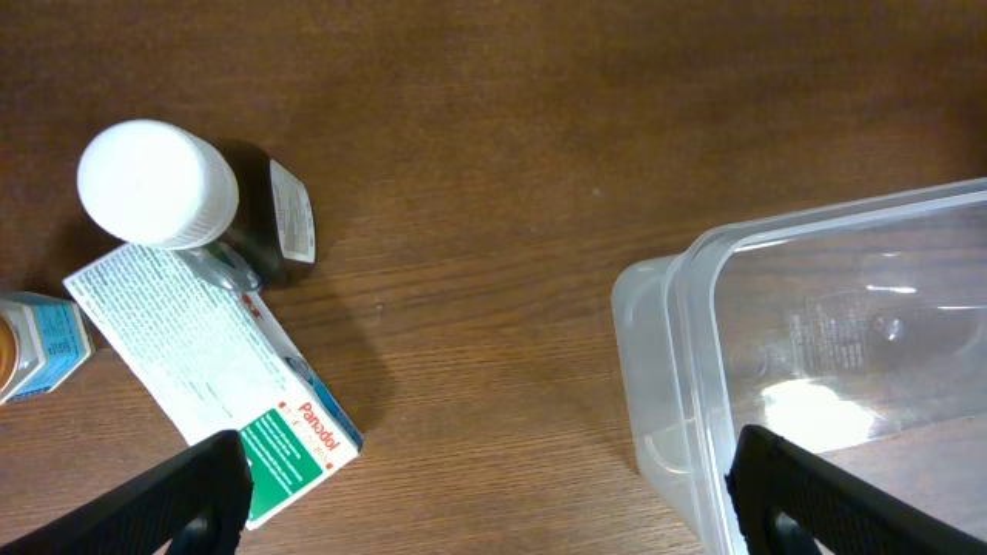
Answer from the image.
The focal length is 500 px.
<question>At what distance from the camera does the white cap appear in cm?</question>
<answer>12 cm from the camera.</answer>
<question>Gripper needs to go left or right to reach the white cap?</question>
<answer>Easy: left.</answer>
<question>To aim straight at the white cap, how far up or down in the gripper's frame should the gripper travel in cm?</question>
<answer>Nudge it 4 cm up.</answer>
